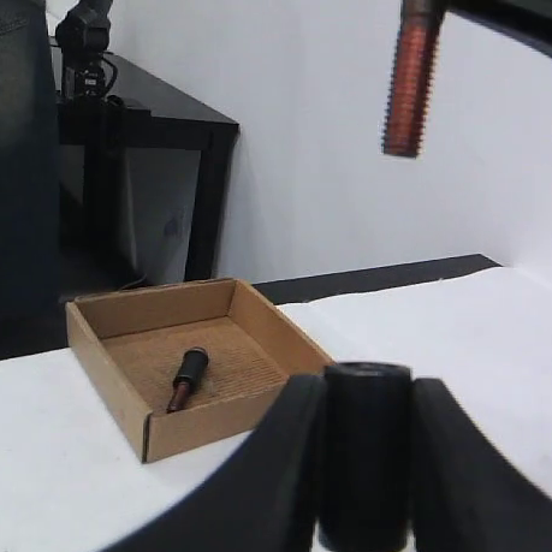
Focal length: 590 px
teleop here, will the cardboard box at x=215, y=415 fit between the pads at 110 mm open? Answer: No.
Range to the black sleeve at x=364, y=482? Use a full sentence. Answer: In camera coordinates, the black sleeve at x=364, y=482 has a depth of 10.6 cm.
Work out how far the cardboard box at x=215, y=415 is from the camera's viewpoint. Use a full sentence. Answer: The estimated depth of the cardboard box at x=215, y=415 from the camera is 40.7 cm.
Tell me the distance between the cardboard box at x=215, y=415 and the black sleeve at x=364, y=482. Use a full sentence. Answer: The distance from the cardboard box at x=215, y=415 to the black sleeve at x=364, y=482 is 32.4 cm.
